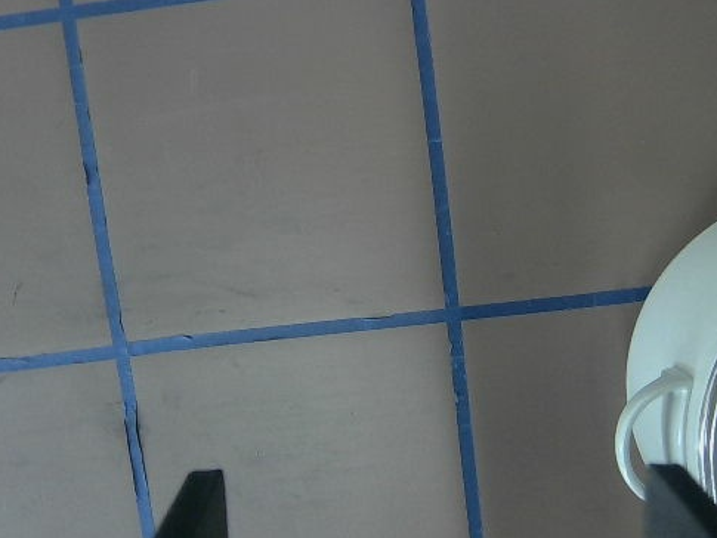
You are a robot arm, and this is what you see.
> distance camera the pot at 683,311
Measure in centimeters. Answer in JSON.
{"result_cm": 38.5}
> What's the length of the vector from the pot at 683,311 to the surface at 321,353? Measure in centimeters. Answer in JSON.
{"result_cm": 23.8}
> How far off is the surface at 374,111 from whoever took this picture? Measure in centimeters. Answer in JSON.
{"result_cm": 46.0}
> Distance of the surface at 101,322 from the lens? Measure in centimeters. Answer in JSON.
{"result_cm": 49.9}
